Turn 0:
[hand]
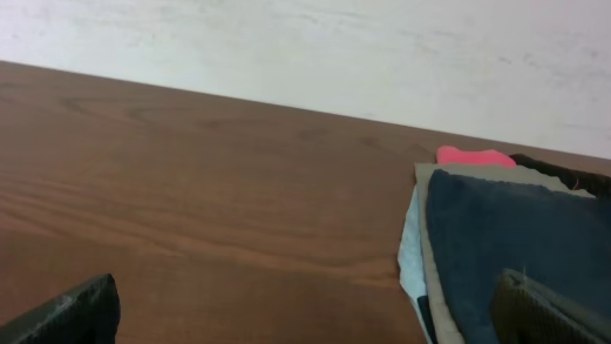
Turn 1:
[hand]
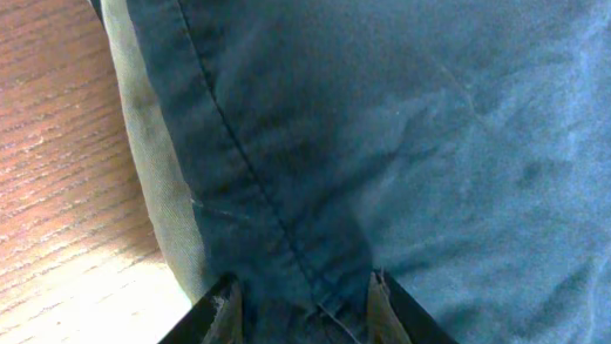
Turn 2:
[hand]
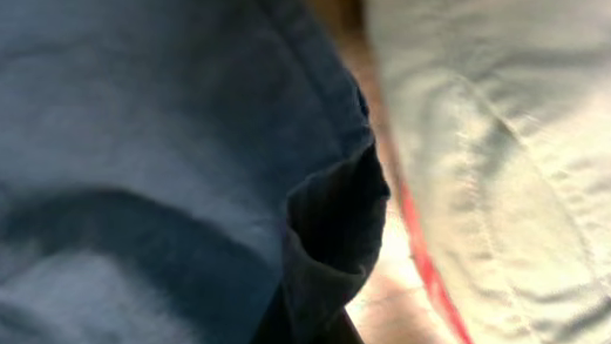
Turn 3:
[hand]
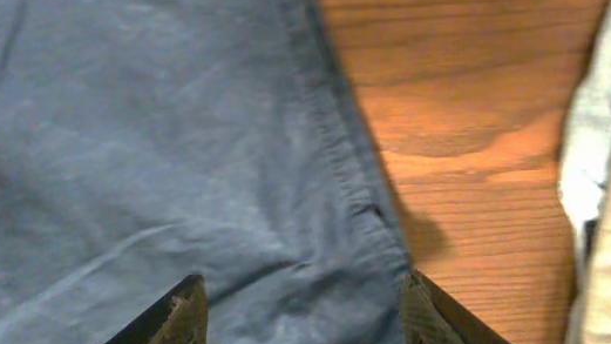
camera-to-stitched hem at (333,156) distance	7.2 in.
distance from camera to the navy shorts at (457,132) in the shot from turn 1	4.4 in.
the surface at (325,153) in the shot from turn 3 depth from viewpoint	7.2 in.
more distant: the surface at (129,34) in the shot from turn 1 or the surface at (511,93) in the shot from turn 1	The surface at (511,93) in the shot from turn 1.
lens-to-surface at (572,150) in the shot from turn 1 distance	4.9 in.
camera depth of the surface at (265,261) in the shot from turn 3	7.6 in.
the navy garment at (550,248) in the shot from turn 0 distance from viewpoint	13.7 in.
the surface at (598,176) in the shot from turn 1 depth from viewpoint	5.0 in.
